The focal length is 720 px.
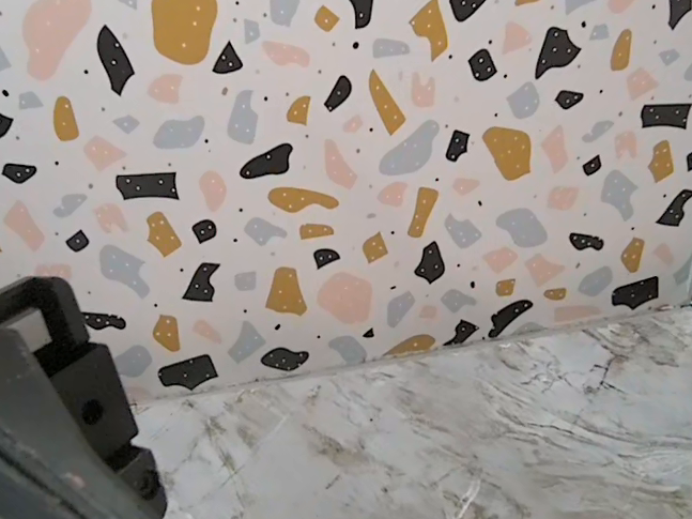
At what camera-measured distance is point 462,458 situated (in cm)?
59.1

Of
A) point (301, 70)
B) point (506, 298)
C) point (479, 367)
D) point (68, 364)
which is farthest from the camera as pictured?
point (506, 298)

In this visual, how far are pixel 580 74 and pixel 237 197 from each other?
13.31 inches

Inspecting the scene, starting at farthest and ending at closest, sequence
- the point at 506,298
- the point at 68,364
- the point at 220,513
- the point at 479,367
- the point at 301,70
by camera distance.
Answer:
1. the point at 506,298
2. the point at 479,367
3. the point at 301,70
4. the point at 220,513
5. the point at 68,364

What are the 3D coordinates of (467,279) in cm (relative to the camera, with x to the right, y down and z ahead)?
(12.5, 2.2, 76.4)

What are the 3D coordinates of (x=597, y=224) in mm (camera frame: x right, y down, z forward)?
(261, -33, 771)

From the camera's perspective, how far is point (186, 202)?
65.5 cm

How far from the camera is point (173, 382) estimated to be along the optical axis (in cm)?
73.2

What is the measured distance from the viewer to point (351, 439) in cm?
61.0

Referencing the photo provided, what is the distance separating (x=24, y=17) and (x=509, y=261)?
0.505 m

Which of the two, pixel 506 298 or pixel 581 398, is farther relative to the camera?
pixel 506 298

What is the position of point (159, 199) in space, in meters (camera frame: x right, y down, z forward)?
(-0.171, -0.050, 0.647)

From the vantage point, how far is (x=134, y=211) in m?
0.647

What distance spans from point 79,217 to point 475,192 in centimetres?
37.7

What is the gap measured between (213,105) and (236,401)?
25.0cm

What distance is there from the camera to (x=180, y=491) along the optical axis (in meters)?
0.564

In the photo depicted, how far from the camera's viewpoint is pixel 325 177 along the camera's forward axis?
67.8 centimetres

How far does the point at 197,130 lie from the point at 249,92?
5.5 centimetres

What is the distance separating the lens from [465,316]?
2.571 ft

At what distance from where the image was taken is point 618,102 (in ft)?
2.340

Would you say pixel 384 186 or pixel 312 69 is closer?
pixel 312 69

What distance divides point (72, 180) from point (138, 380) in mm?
208

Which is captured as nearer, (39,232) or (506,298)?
(39,232)
